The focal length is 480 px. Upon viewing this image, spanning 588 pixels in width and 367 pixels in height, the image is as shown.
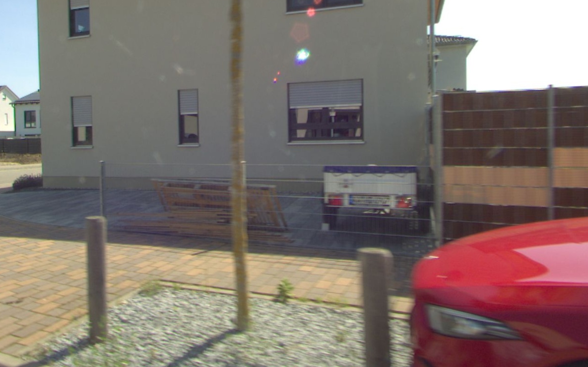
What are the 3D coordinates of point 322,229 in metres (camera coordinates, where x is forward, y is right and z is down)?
(7.23, 0.40, 0.65)

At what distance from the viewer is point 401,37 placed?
10331 mm

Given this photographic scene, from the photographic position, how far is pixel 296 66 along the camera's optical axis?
35.7 ft

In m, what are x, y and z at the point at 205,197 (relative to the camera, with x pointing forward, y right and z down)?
(7.08, -1.32, 0.20)

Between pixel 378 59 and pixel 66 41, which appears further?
pixel 66 41

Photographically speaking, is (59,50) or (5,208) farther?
(59,50)

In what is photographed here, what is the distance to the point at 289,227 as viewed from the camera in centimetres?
749

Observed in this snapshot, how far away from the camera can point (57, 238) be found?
692 cm

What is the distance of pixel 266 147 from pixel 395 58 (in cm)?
334

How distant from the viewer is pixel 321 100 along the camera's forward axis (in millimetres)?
10865

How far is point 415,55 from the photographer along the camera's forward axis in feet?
33.8

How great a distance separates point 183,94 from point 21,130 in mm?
52990

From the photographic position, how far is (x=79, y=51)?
39.7 feet

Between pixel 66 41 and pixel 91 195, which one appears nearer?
pixel 91 195

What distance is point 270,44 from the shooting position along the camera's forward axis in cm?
1095

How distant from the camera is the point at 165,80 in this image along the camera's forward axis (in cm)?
1163

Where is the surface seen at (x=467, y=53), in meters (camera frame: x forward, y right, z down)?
(26.63, 9.08, -6.64)

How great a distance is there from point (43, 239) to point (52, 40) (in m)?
7.66

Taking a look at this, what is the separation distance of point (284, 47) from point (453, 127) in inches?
237

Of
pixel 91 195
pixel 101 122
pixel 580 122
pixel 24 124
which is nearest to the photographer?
pixel 580 122

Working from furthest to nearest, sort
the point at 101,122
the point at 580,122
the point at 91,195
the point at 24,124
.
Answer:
the point at 24,124, the point at 101,122, the point at 91,195, the point at 580,122

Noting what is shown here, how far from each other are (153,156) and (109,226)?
14.5ft

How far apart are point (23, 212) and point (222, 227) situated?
5073mm
